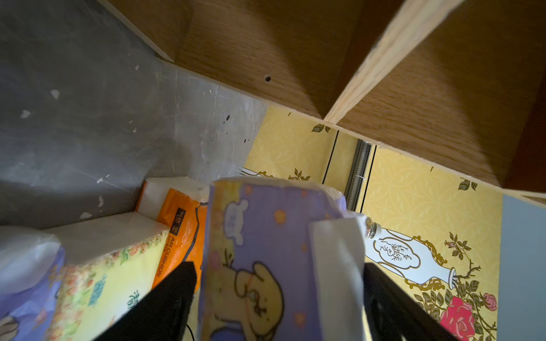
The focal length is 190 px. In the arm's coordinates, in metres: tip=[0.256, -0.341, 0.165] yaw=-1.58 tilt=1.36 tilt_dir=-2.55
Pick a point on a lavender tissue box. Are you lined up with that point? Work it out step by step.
Lavender tissue box: at (266, 266)
Spot straight below the gripper: (4, 157)
Gap right in the picture ≈ 0.007 m
Gap up in the picture ≈ 0.019 m, after correcting for the viewing angle (in raw pixels, the point is below the landing spot)
Picture right, in the arm's axes = (cos(yaw), sin(yaw)) = (cos(-1.58), sin(-1.58)) = (-0.009, -1.000)
Picture up, in the arm's axes = (-sin(yaw), cos(yaw)) = (1.000, -0.009)
Move = gap right * picture right + gap up * picture up = 0.007 * (-0.009, -1.000) + 0.019 * (1.000, -0.009) = (0.019, -0.007) m
Target = tip + move = (0.256, -0.341) + (0.019, -0.007) = (0.275, -0.348) m
Length of the move = sqrt(0.019^2 + (-0.007)^2) = 0.02025 m
Lined up (within 0.02 m)? 0.02025 >= 0.02, so no
